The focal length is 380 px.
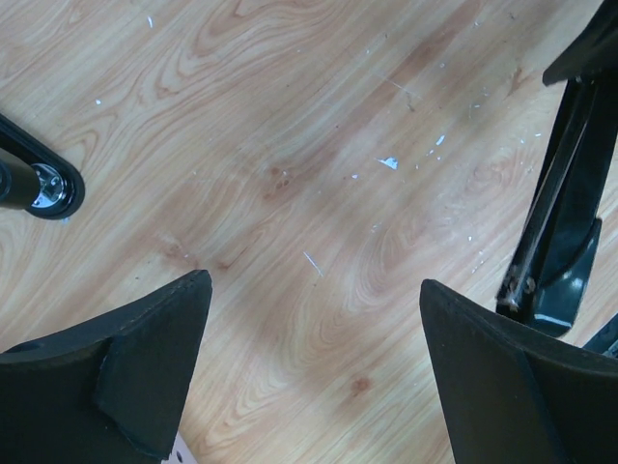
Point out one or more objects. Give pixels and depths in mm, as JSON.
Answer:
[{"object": "wooden counter", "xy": [193, 145], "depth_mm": 263}]

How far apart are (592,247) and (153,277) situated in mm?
265

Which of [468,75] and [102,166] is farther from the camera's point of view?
[468,75]

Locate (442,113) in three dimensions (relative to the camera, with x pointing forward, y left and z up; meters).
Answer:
(0.280, -0.095, 0.091)

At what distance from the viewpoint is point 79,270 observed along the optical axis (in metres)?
0.26

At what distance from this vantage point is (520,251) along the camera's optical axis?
0.18 metres

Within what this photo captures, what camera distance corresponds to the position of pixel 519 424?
0.07 metres

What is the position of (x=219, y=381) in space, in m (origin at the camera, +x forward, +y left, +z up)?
(0.283, 0.072, -0.110)

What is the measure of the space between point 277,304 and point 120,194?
0.446 ft

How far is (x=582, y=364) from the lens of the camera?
0.218 ft

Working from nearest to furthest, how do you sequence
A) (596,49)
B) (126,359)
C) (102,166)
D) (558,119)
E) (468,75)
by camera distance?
(126,359), (596,49), (558,119), (102,166), (468,75)

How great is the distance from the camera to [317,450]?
29.7 cm

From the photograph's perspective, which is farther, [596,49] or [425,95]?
[425,95]

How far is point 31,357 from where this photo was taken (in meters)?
0.06

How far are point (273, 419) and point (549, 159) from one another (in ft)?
0.84

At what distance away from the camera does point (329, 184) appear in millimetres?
276

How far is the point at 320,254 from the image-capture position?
0.922ft

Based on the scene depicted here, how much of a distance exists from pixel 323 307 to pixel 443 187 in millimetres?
129
